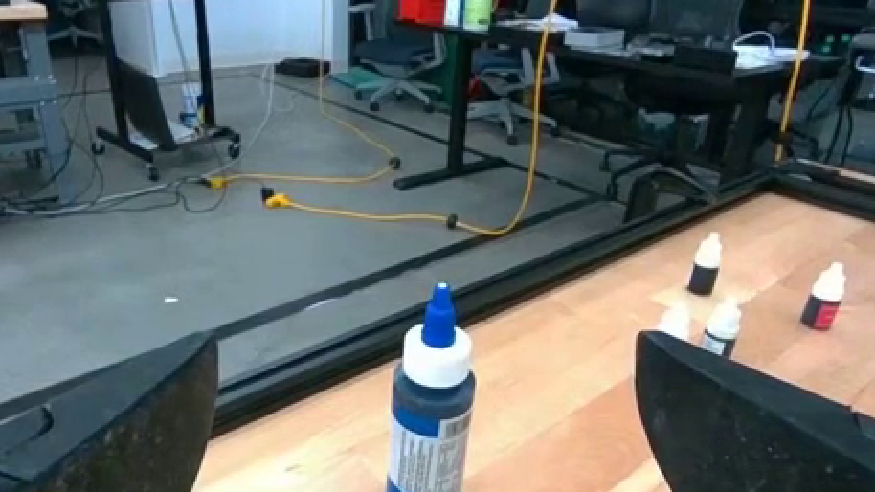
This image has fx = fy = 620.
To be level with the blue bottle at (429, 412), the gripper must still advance 0.115 meters.
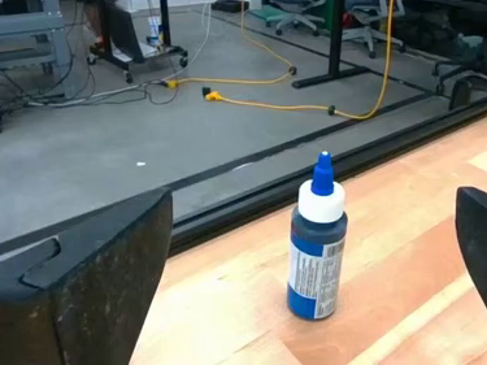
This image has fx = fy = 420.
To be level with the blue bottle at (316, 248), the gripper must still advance 0.115 meters.
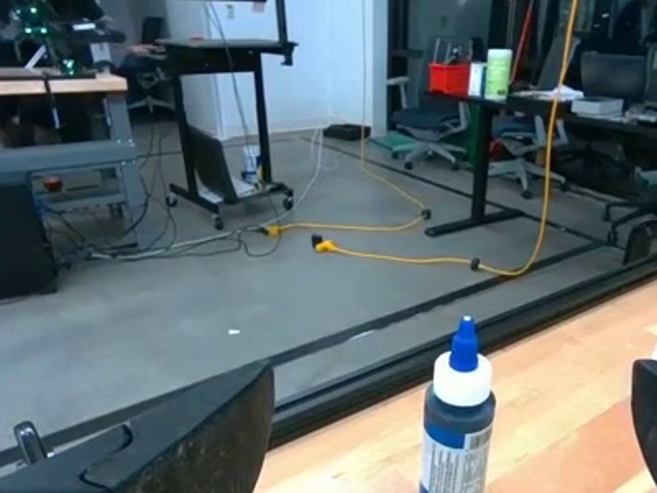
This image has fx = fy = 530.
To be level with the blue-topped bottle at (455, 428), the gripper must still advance 0.115 meters.
